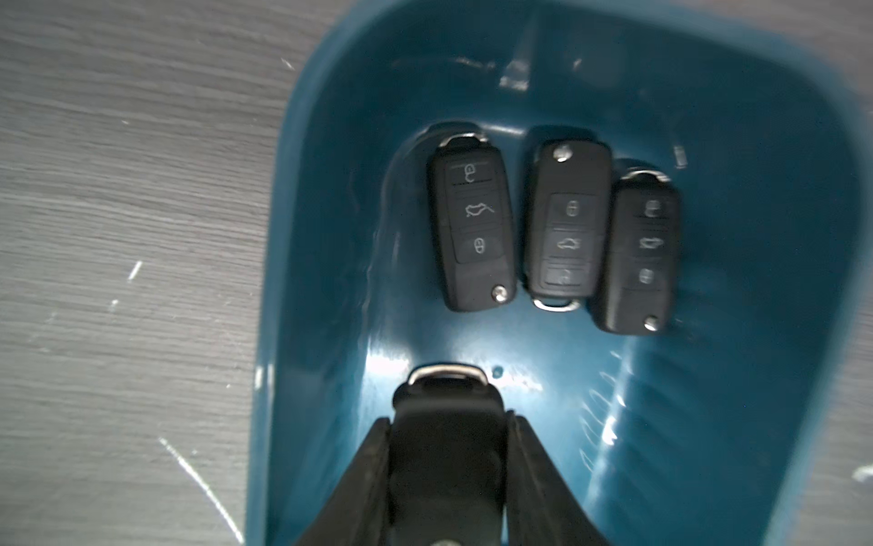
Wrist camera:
the black car key at (x=471, y=213) width (real) - 30 millimeters
the black car key at (x=471, y=213) range from camera - 114 millimeters
